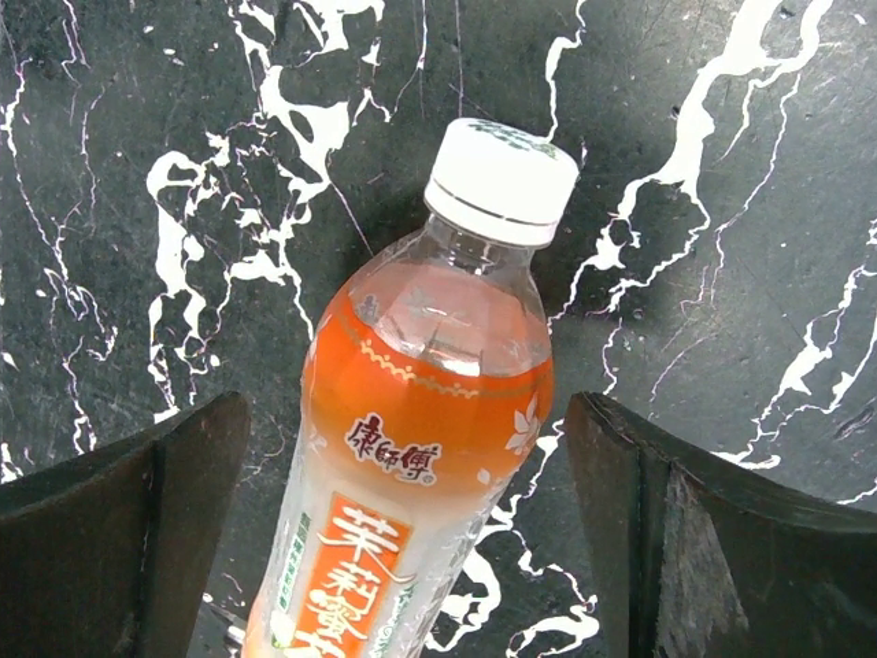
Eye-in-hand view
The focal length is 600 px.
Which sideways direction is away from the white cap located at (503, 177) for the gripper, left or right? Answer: Left
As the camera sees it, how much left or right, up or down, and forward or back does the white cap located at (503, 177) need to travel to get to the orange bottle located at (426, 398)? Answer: 0.6 in to the left; 1.8 in down; 0.3 in forward
